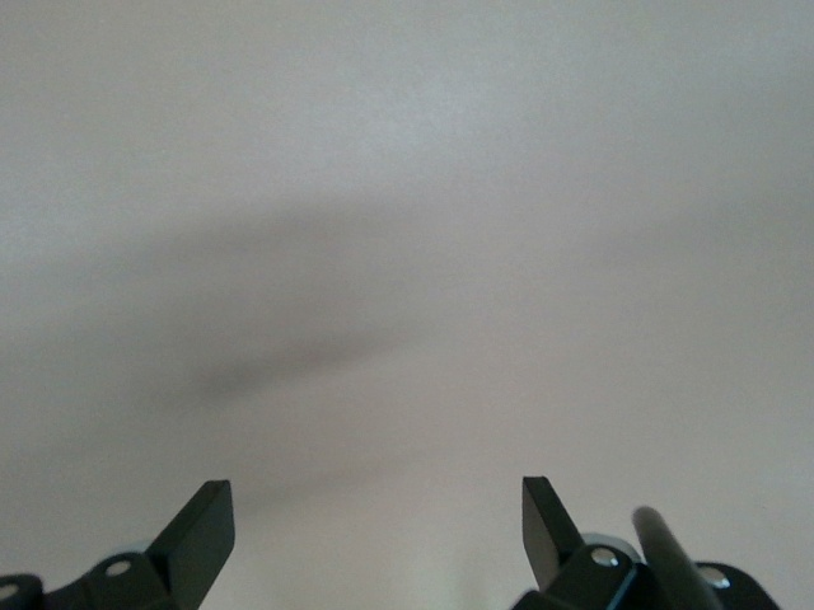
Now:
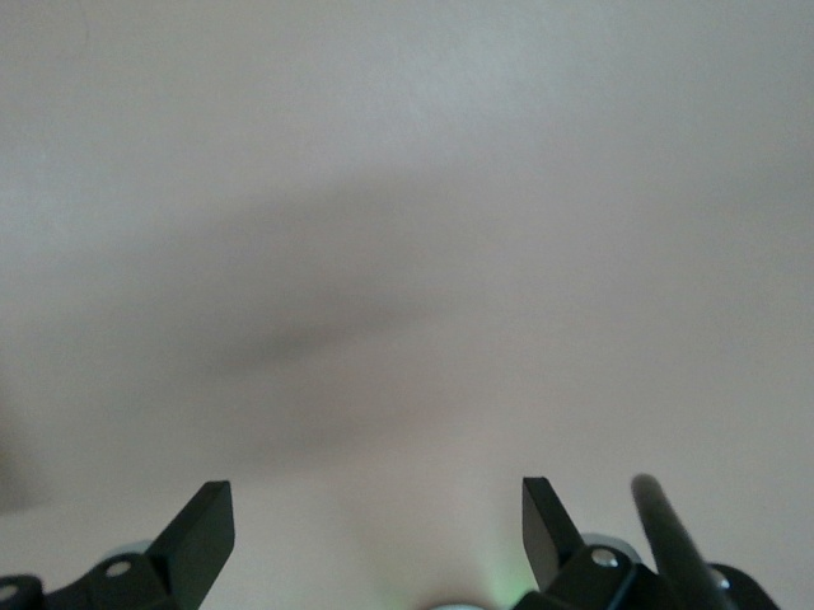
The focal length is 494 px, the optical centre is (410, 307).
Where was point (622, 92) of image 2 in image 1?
[589, 145]
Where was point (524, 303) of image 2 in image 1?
[485, 369]
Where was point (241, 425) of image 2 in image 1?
[153, 512]
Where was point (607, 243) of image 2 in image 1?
[573, 304]
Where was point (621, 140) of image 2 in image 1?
[588, 195]
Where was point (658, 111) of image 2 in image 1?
[626, 166]
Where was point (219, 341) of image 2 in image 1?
[128, 414]
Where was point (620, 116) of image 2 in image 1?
[587, 170]
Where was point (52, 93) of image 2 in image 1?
out of view
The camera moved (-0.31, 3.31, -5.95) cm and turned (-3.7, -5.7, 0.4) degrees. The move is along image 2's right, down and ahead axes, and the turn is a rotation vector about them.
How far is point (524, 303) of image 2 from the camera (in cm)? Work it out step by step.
Same point in image 1: (485, 369)
Lens distortion: small
Corrected for the turn = (485, 369) rotated by (3.7, 5.7, -0.4) degrees = (536, 337)
Parallax in y = 337 - 303 = 34 px
Pixels from centre = 337 - 307 = 30 px
Depth = (focal length * move down - pixels from centre * move ahead) / parallax = (494 * 3.31 - 30 * (-5.95)) / 34 = (1635.14 - (-178.5)) / 34 = 1813.64 / 34 = 53.3 cm
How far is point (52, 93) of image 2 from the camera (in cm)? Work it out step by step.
Same point in image 1: out of view, so can't triangulate
Estimated depth ≈ 44.4 cm
